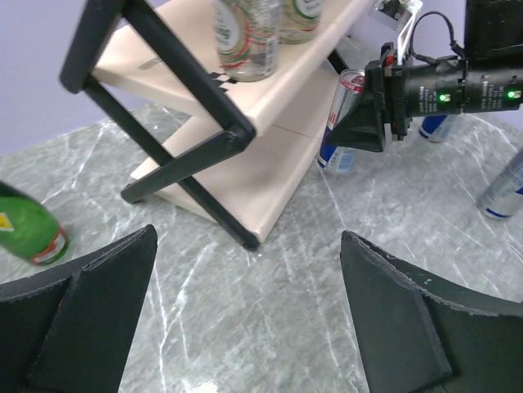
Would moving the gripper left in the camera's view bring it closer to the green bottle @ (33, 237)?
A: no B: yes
B
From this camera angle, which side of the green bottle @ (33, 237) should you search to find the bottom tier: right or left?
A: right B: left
A
